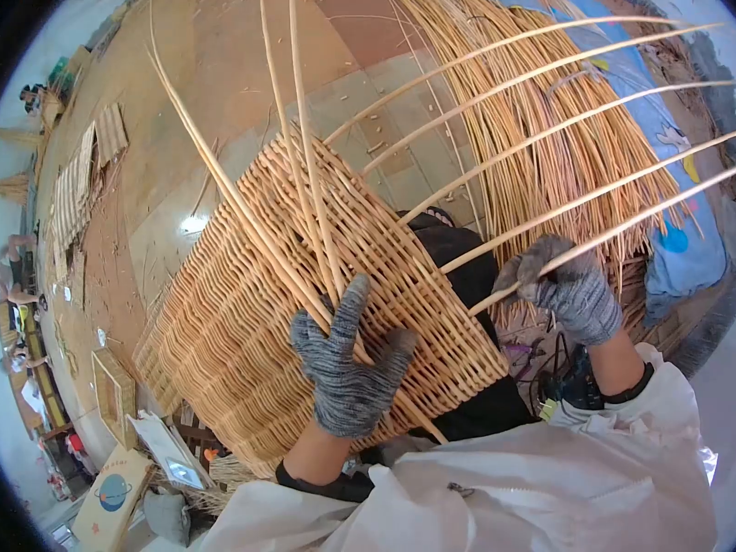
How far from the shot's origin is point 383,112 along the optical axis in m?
0.690

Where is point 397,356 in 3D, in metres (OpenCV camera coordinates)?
(0.024, 0.069, 0.233)

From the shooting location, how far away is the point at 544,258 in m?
0.197

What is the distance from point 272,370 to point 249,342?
0.142 feet

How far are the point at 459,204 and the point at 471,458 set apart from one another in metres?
0.607

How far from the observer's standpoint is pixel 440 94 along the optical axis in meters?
0.664

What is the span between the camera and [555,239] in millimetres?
195

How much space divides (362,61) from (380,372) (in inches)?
34.39

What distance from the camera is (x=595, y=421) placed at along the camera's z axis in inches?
8.02

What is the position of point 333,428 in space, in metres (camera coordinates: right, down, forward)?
(-0.033, 0.136, 0.228)

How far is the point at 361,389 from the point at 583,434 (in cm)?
25.6

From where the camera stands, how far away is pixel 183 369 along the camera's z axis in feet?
1.250

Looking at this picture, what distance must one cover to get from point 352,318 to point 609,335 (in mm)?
229

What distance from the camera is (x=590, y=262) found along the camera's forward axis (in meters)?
0.183

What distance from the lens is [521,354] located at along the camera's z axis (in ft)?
2.147

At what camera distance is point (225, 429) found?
0.388 meters

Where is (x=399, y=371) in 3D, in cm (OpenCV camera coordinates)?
(2.6, 8.1, 22.9)
